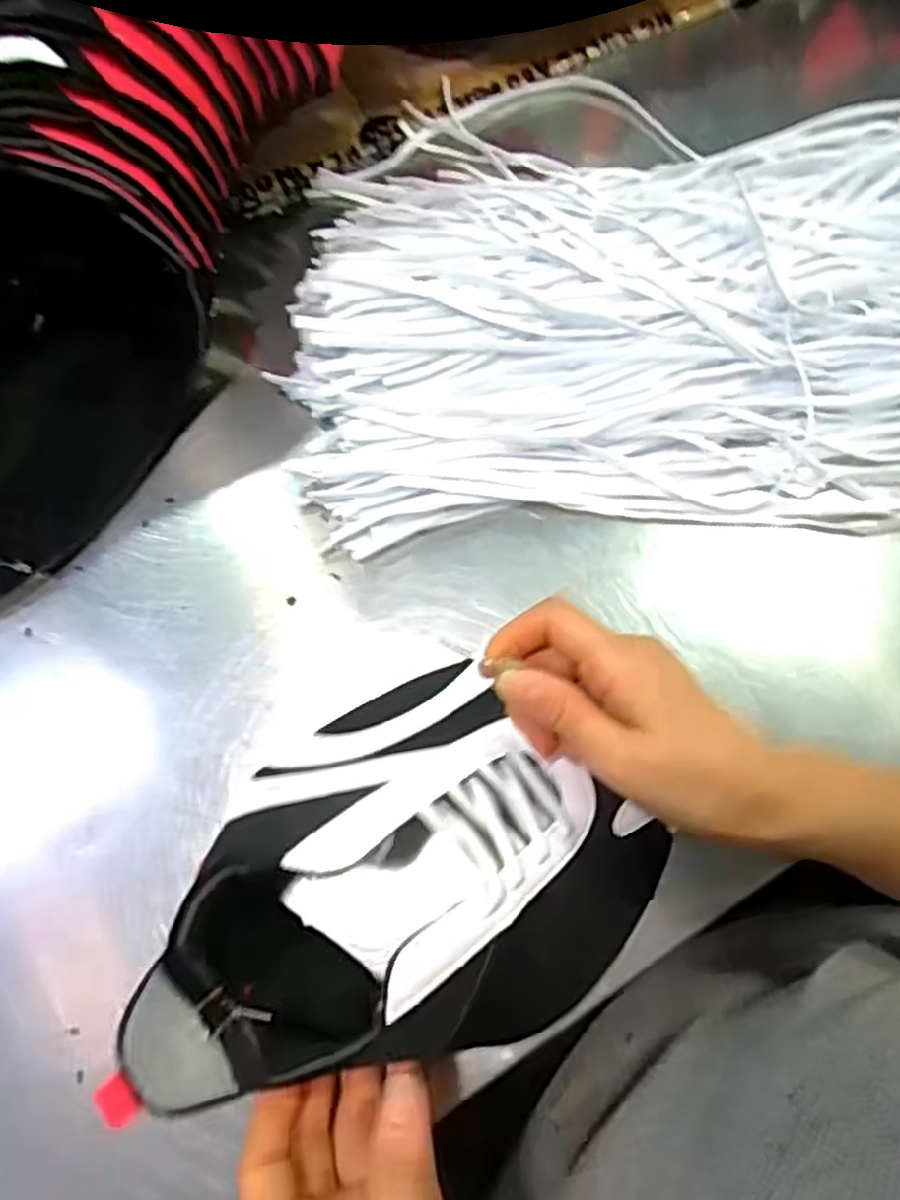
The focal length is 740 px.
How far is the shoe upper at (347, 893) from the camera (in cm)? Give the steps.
Edge pixels: (489, 681), (105, 1124)
True size ≈ 25.1 cm
Size in the image = √((489 - 105)² + (1124 - 681)²) = 586 px
Distance = focal length · true size / size in the image = 740 · 25.1 / 586 = 31.7 cm
